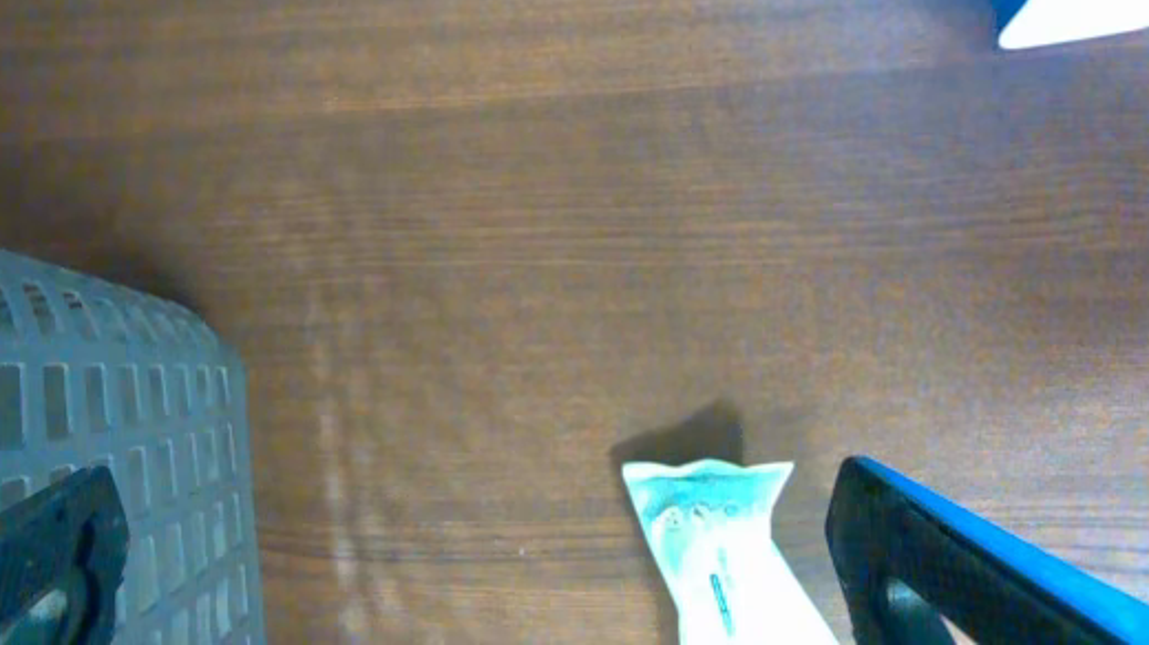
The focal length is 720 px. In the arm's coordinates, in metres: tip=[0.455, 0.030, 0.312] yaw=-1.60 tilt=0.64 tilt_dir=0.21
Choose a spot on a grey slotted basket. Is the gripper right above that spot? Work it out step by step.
Grey slotted basket: pixel (60, 372)
Going straight down, the gripper lands at: (574, 400)
Gap right in the picture ≈ -0.181 m
Gap up in the picture ≈ 0.014 m
Picture right, in the arm's axes = (cos(yaw), sin(yaw)) = (cos(-1.60), sin(-1.60)) = (-0.029, -1.000)
Picture up, in the arm's axes = (-sin(yaw), cos(yaw)) = (1.000, -0.029)
Move = gap right × picture right + gap up × picture up = -0.181 × (-0.029, -1.000) + 0.014 × (1.000, -0.029) = (0.019, 0.181) m
Goal = tip + move = (0.455, 0.030) + (0.019, 0.181) = (0.474, 0.211) m
Distance to move = √(0.019² + 0.181²) = 0.182 m
Lined up (within 0.02 m)? 0.182 ≥ 0.02, so no
